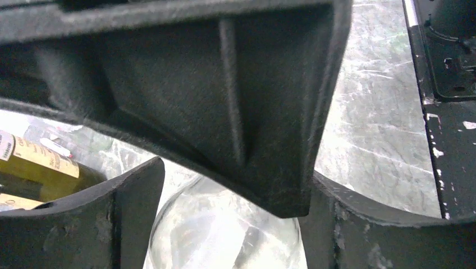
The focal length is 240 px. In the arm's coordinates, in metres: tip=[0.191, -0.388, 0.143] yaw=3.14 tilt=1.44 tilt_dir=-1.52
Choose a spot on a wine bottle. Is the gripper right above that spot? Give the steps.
Wine bottle: at (42, 176)
Where the gripper would land: (275, 213)
Offset right in the image ≈ -0.246 m
Offset up in the image ≈ 0.037 m
Image right, in the arm's axes = (cos(yaw), sin(yaw)) = (cos(3.14), sin(3.14)) = (-1.000, 0.002)
Image up, in the arm's axes = (-sin(yaw), cos(yaw)) = (-0.002, -1.000)
Move = offset right × image right + offset up × image up = -0.246 × (-1.000, 0.002) + 0.037 × (-0.002, -1.000) = (0.246, -0.037) m
Target = tip + move = (0.191, -0.388) + (0.246, -0.037) = (0.437, -0.425) m
Length of the move = √(0.246² + (-0.037)²) = 0.249 m
Lined up (within 0.02 m)? 0.249 ≥ 0.02, so no
